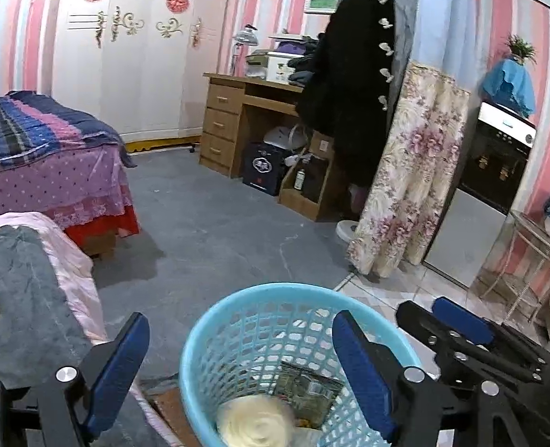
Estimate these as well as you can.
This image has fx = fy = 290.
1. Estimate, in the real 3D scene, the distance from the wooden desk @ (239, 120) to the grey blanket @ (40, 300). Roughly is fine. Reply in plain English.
Looks like 185 cm.
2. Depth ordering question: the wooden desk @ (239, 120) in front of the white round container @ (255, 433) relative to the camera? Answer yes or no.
No.
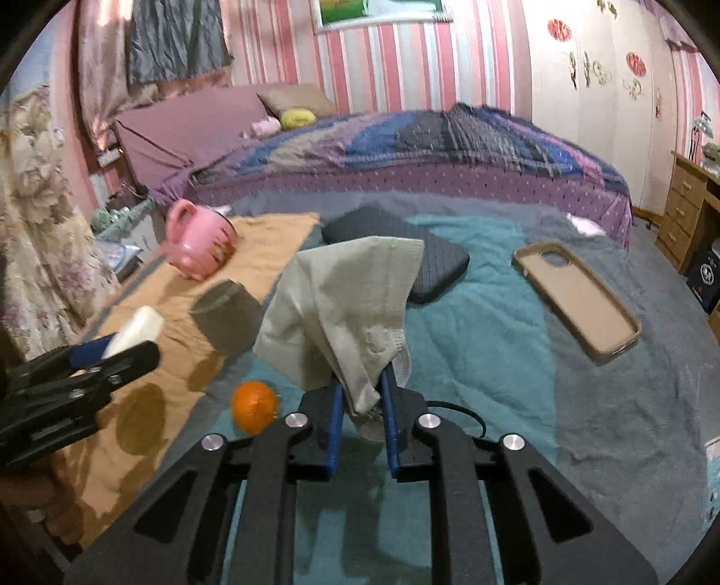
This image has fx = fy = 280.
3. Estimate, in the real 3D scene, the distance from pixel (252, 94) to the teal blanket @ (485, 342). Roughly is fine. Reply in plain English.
Looks like 260 cm.
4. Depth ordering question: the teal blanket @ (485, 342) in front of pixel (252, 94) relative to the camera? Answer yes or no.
Yes.
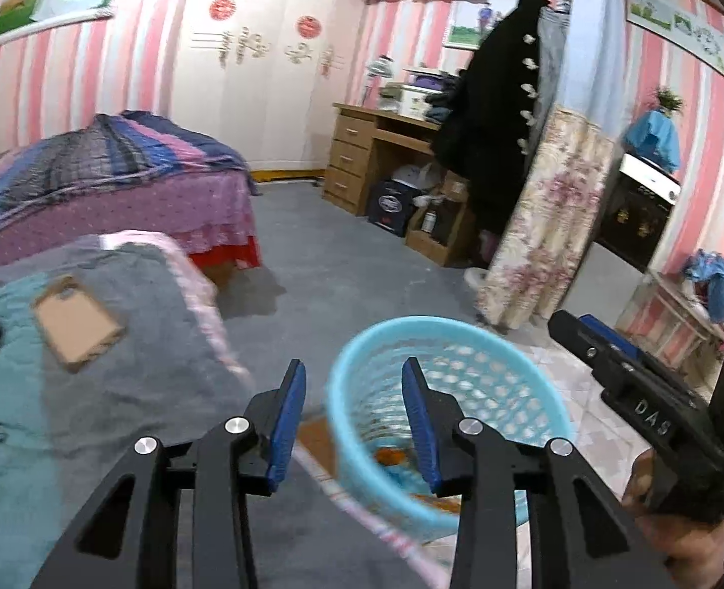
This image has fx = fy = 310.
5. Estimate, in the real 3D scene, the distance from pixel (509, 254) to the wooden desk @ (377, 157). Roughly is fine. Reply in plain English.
Looks like 117 cm.
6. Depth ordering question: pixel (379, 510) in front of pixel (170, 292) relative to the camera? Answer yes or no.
Yes.
